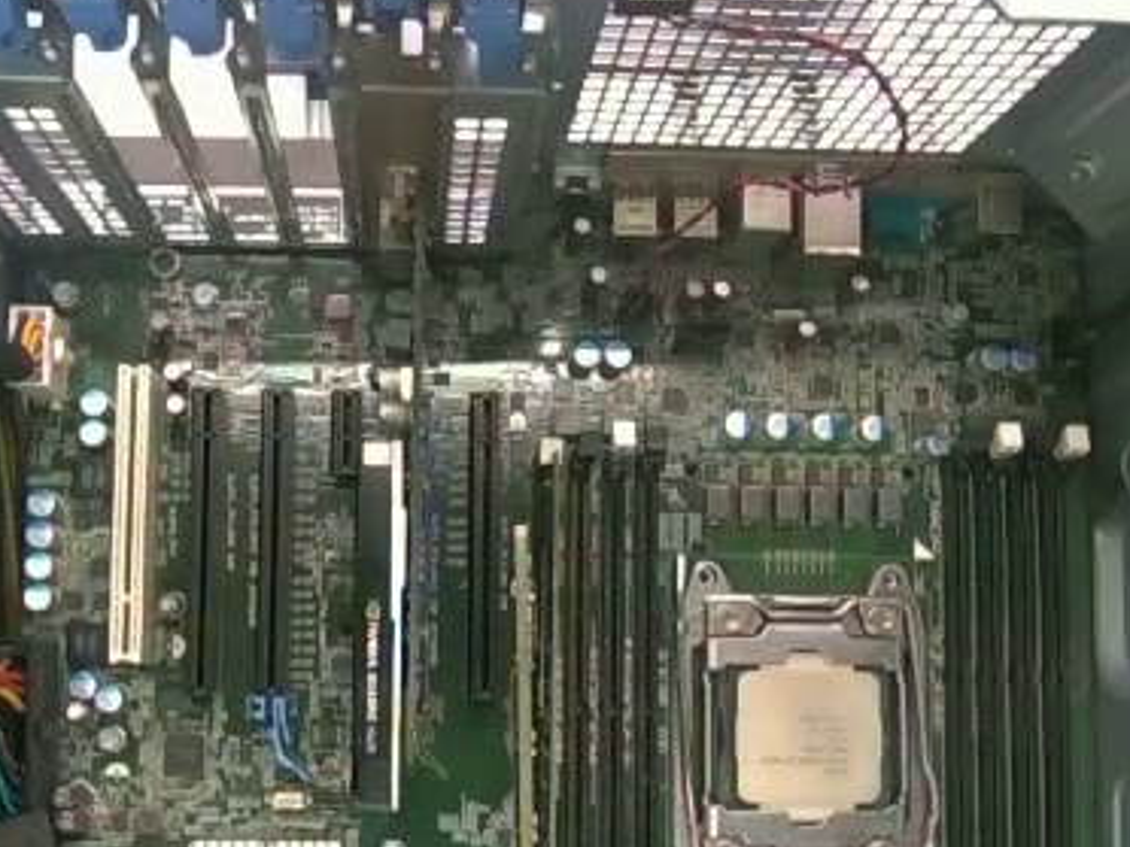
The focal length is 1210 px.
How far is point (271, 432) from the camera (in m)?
0.354
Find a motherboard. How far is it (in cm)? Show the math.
Location: (584, 614)
Endpoints: (41, 720), (1083, 693)
Apparent size = sqrt((1083 - 41)^2 + (720 - 693)^2) = 1042 px
Physical size: about 30.8 cm
Distance from the camera = focal length * physical size / apparent size = 1210 * 30.8 / 1042 = 35.8 cm
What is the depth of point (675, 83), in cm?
29.4
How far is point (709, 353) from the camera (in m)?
0.365
